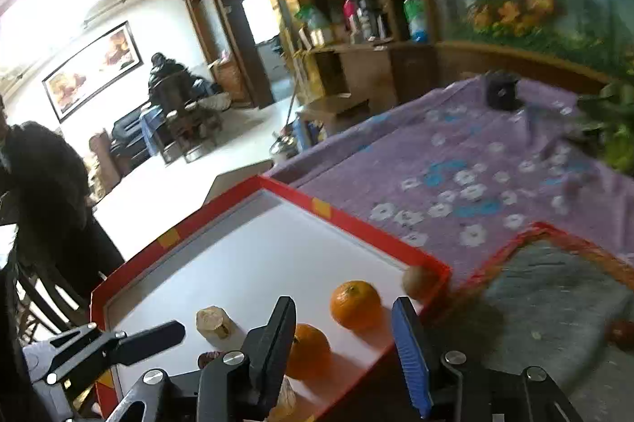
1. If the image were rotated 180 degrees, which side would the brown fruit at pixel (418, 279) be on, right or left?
left
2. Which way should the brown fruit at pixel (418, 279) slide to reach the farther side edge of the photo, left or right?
left
